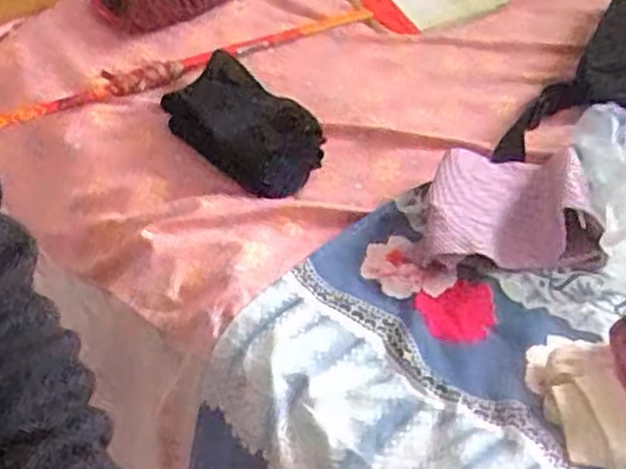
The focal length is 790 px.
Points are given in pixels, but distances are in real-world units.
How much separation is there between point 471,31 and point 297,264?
1.268 ft

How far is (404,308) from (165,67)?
35.8cm

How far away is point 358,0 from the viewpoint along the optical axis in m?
0.935

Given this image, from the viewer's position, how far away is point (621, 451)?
1.855 ft

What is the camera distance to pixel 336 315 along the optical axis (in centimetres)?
67.8

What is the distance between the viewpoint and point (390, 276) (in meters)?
0.717

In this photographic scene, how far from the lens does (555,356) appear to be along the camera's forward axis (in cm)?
64.4

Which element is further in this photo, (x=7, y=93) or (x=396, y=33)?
(x=396, y=33)

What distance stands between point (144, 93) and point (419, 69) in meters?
0.311

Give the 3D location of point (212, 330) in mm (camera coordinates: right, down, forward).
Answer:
(-85, 82, 672)

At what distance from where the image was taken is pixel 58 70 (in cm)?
81.4

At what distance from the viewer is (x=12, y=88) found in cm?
79.8

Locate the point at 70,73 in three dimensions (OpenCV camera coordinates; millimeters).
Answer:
(-253, -168, 816)

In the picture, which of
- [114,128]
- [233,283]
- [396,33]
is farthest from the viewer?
[396,33]

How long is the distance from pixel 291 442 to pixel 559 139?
454 millimetres

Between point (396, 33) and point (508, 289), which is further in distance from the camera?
point (396, 33)

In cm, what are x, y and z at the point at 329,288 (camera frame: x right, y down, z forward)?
(1.4, 4.7, 70.1)

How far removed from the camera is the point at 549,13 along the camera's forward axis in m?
1.033

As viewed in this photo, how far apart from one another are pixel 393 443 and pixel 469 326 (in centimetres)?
13.1

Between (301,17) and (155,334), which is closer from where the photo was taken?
(155,334)

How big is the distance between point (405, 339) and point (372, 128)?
266 millimetres

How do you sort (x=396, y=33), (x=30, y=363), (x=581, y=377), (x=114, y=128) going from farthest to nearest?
(x=396, y=33), (x=114, y=128), (x=581, y=377), (x=30, y=363)

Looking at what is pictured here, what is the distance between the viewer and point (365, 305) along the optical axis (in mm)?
689
